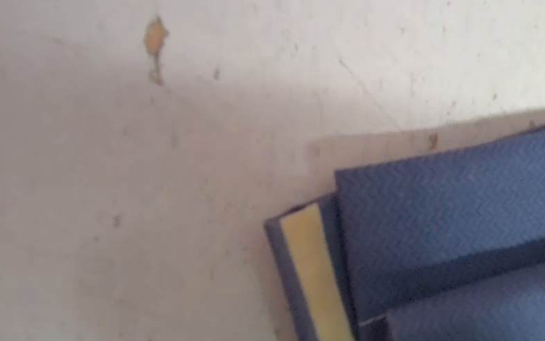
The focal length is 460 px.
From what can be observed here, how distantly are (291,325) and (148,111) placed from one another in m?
0.047

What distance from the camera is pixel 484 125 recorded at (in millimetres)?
98

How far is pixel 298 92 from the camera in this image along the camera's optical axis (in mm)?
97

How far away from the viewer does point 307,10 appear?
9.6 cm

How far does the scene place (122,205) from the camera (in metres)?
0.096

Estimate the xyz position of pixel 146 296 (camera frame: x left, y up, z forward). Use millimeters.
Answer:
(22, -23, 97)

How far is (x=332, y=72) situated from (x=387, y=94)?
1.2cm

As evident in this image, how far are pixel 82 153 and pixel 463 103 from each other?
74 mm

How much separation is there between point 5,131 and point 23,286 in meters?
0.025

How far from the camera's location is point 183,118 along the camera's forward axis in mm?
96

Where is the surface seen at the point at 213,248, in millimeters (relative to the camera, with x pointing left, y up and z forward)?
(10, -15, 97)

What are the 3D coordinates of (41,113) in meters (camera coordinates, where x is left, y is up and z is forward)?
(0.037, 0.008, 0.095)

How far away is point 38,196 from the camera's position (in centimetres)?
9.6

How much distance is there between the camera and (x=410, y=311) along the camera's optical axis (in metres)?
0.090

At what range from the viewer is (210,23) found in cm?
9.6

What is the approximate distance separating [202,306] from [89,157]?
3.2 centimetres

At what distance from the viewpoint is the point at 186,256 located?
3.82 inches
